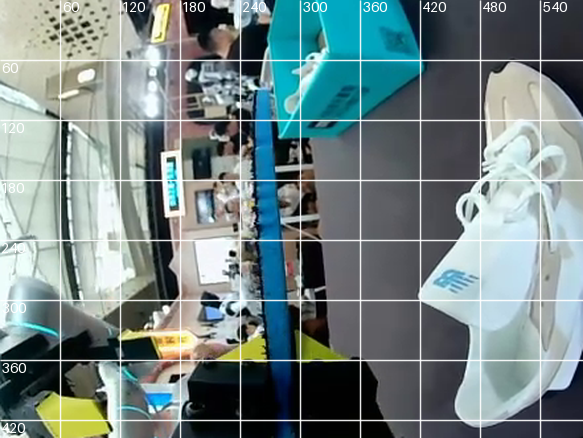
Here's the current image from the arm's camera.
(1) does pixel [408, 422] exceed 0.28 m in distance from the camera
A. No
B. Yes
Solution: B
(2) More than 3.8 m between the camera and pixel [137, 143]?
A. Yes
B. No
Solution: A
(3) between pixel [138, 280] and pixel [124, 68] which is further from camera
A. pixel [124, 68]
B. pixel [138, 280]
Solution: B
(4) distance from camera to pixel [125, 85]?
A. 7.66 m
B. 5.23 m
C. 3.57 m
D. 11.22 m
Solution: B
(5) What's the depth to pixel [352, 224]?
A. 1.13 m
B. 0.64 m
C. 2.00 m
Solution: B
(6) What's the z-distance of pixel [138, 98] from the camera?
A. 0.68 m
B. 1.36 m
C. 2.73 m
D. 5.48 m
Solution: D
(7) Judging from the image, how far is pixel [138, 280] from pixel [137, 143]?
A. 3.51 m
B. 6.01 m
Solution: A
